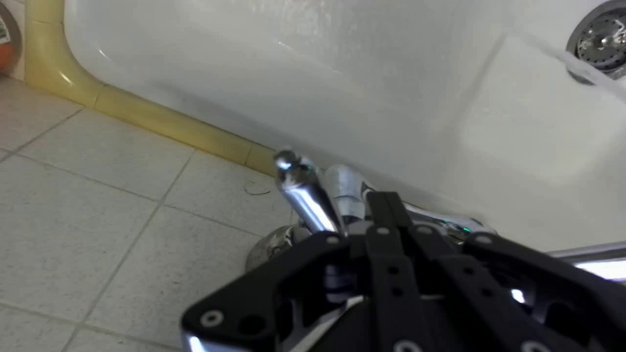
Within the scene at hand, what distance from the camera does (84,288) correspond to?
0.211m

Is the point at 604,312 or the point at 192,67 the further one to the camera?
the point at 192,67

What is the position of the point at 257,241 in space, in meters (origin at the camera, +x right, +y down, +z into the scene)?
(-0.048, 0.053, 0.298)

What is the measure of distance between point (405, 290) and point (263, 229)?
0.234 meters

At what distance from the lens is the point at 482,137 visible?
1.762ft

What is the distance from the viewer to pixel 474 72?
49.1 cm

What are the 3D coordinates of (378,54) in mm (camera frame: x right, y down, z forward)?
(84, -164, 479)

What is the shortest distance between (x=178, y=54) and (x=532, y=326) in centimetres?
41.2

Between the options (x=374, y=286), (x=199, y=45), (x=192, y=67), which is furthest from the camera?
(x=199, y=45)

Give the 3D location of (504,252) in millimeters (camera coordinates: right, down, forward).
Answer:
(60, 24, 113)

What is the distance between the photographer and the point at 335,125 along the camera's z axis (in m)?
0.434

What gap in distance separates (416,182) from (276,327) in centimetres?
36.5

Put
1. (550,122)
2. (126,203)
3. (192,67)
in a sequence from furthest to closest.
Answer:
(550,122)
(192,67)
(126,203)

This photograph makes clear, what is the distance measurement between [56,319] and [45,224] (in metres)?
0.071

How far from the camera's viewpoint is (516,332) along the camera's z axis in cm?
7.3

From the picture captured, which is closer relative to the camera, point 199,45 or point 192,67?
point 192,67

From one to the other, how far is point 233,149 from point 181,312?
18.5 centimetres

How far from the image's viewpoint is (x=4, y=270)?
0.201 metres

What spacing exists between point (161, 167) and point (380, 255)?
0.873 ft

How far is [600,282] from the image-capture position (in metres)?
0.099

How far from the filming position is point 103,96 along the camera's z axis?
1.131 feet

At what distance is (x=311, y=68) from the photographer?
19.09 inches

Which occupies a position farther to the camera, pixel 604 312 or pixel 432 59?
pixel 432 59
